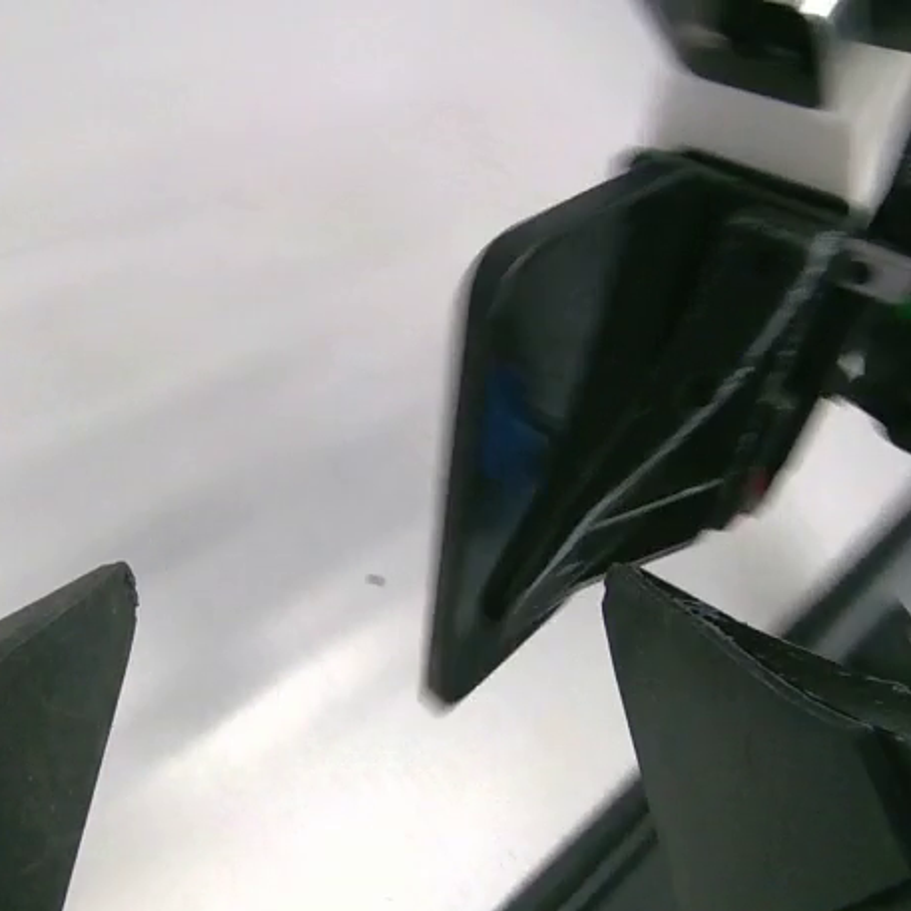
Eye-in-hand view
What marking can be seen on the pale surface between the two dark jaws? There is a small grey speck on it.
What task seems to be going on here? Unclear; perhaps moving robot arms over a table
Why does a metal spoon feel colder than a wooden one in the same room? Metal conducts heat away from your hand faster than wood does.
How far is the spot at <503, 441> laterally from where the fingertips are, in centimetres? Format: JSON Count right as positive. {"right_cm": 2.9}
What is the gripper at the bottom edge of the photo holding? Nothing that can be seen
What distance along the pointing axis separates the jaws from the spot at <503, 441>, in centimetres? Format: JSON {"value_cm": 3.7}
